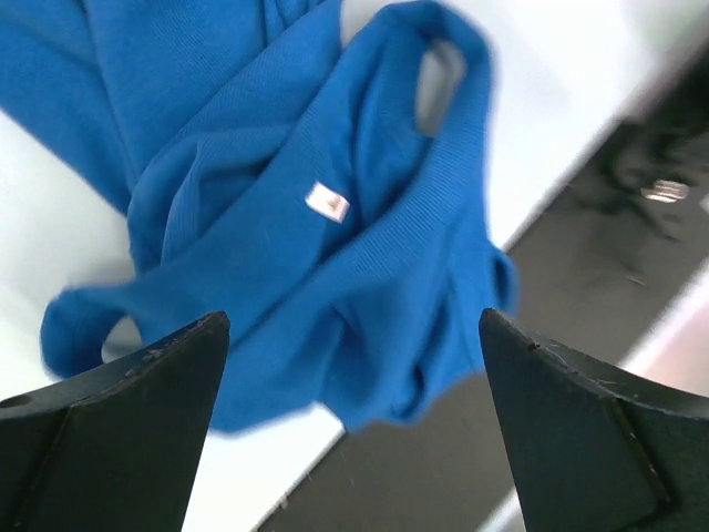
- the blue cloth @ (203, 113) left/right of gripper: left
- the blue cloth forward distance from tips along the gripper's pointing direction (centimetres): 8.9
